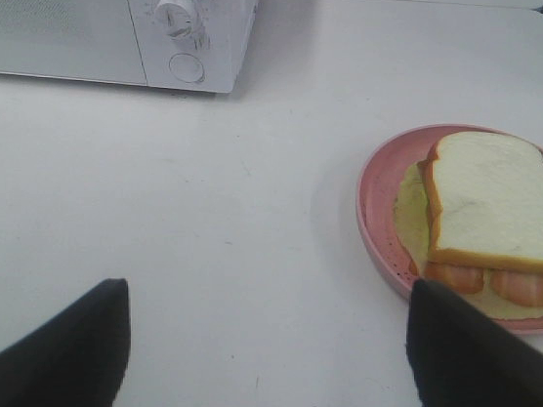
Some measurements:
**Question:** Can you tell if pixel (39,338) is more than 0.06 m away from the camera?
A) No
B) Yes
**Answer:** B

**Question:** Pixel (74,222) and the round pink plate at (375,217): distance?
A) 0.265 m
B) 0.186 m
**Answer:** A

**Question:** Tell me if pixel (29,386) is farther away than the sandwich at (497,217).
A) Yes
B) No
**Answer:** B

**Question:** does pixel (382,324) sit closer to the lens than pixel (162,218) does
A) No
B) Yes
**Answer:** B

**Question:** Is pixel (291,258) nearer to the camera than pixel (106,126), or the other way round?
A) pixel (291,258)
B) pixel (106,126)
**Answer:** A

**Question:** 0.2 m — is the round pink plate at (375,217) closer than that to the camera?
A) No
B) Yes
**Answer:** A

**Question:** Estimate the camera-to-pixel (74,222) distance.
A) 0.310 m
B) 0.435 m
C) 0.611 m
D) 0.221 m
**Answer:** B

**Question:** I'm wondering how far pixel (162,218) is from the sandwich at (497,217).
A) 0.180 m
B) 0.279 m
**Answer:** B

